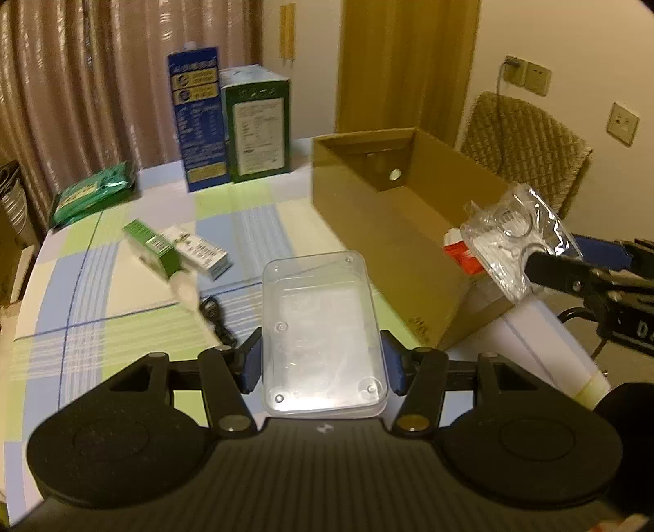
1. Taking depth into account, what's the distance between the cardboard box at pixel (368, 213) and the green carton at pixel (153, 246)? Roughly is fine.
about 28 cm
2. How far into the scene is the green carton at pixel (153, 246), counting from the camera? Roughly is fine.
about 36 cm
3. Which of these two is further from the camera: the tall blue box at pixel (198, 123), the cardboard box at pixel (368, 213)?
the tall blue box
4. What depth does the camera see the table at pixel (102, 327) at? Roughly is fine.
about 33 cm
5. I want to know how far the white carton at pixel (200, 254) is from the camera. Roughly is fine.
about 40 cm
